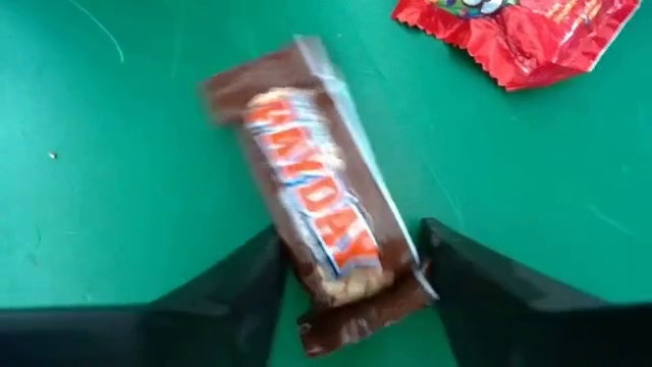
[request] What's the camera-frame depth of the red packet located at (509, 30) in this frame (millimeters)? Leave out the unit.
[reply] 111
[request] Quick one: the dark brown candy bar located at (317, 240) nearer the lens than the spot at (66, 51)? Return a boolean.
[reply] True
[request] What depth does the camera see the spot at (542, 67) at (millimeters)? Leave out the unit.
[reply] 108
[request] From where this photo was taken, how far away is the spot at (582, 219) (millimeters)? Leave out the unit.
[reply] 105
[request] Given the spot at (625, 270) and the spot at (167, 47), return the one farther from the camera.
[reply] spot at (167, 47)
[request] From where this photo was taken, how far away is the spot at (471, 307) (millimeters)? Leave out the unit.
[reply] 78
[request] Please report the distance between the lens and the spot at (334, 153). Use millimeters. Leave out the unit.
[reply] 91
